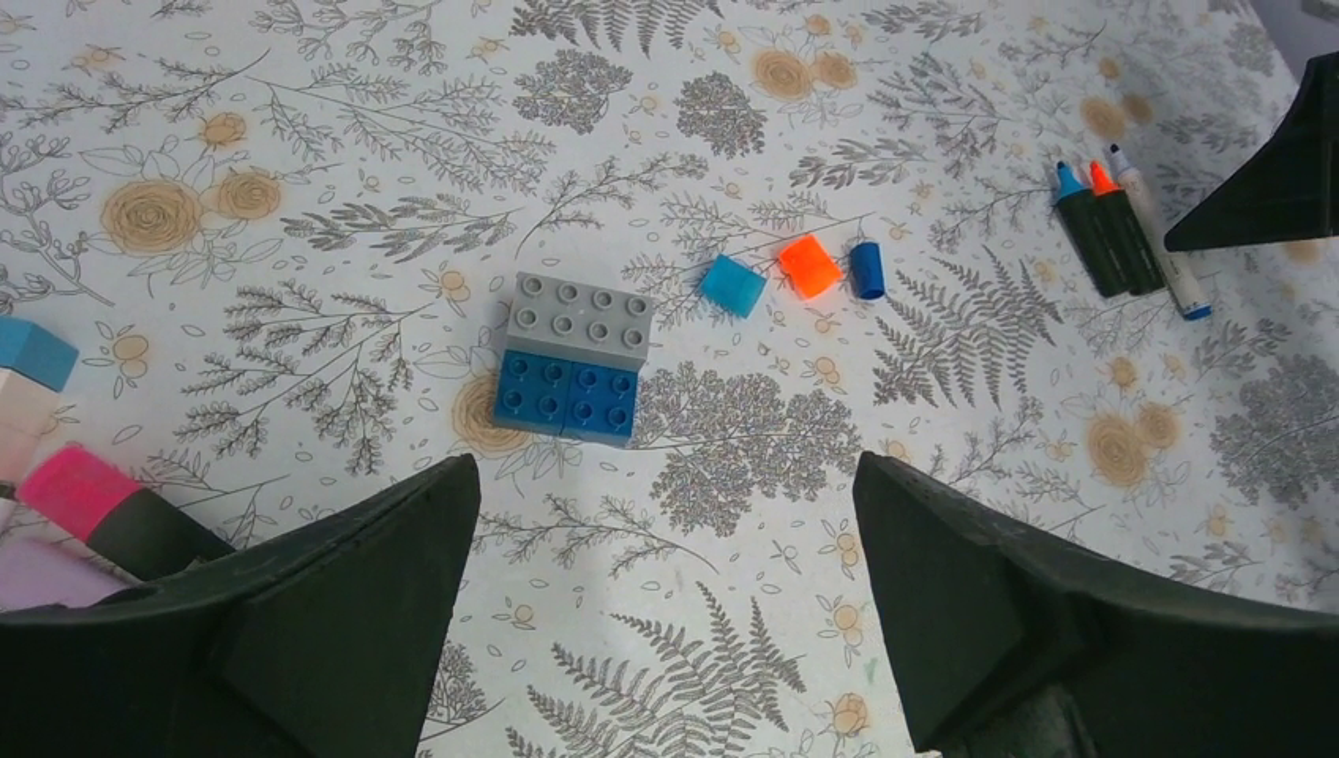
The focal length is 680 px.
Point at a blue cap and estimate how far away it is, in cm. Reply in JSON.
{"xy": [867, 264], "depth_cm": 39.2}
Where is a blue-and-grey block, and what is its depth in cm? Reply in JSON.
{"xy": [578, 322], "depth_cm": 30.5}
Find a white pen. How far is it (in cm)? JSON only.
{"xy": [1183, 285], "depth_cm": 47.0}
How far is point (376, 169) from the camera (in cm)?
34.7
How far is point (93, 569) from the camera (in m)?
0.25
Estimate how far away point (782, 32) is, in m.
0.45
